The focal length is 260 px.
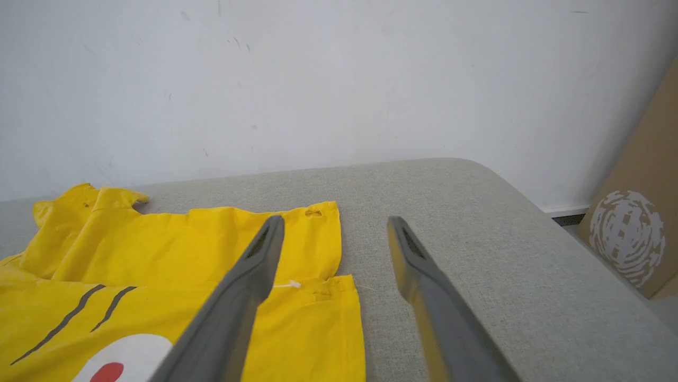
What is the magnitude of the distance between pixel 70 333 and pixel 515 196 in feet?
1.793

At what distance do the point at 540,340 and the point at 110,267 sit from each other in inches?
16.65

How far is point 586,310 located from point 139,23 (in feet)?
2.446

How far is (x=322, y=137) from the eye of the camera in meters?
0.598

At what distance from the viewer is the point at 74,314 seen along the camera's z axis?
0.736 ft

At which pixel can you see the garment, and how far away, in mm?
(175,265), 275 mm

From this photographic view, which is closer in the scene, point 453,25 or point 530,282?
point 530,282

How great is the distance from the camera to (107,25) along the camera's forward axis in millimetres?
446

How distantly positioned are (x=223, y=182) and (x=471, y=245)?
0.387m

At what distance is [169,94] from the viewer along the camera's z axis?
0.521m

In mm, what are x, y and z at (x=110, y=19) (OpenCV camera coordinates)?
(-405, -302, 442)

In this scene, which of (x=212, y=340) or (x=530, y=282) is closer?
(x=212, y=340)

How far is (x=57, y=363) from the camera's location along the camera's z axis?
195 millimetres

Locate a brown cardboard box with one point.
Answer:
[635, 228]

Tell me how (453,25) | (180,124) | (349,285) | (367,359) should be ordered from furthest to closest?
1. (180,124)
2. (453,25)
3. (349,285)
4. (367,359)

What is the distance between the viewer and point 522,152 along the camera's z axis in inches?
25.72

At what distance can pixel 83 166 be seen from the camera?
1.957ft

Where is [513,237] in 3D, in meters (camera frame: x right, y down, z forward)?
(0.209, 0.057, 0.306)

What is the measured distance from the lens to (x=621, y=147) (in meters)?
0.660
